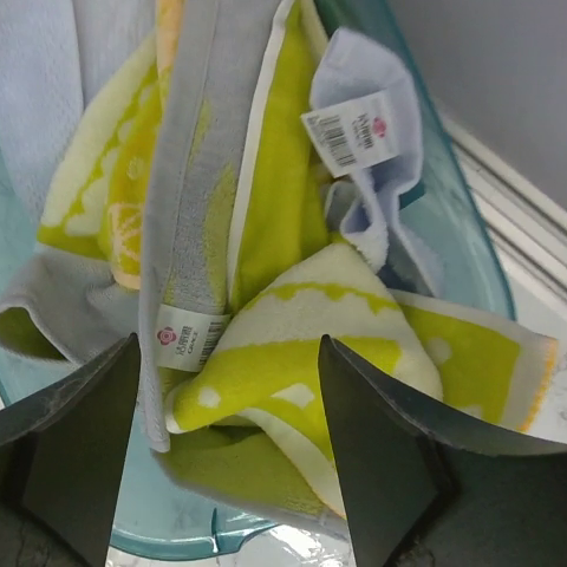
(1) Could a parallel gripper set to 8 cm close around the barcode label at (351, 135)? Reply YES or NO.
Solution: YES
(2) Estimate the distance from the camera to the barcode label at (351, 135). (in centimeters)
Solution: 20.1 cm
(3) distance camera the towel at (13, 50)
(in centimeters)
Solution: 25.4 cm
